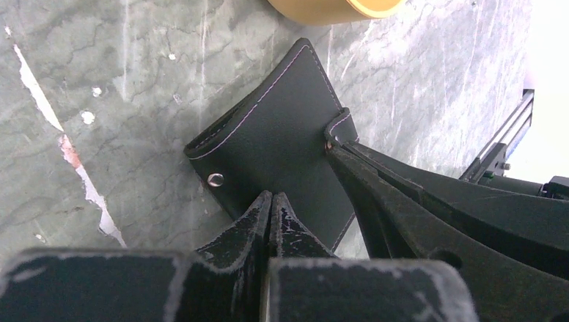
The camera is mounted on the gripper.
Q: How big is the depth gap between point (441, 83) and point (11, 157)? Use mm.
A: 193 mm
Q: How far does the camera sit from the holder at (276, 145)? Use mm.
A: 145 mm
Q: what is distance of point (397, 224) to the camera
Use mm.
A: 112 mm
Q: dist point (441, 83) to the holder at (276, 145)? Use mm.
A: 210 mm
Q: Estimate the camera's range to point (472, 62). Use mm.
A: 328 mm
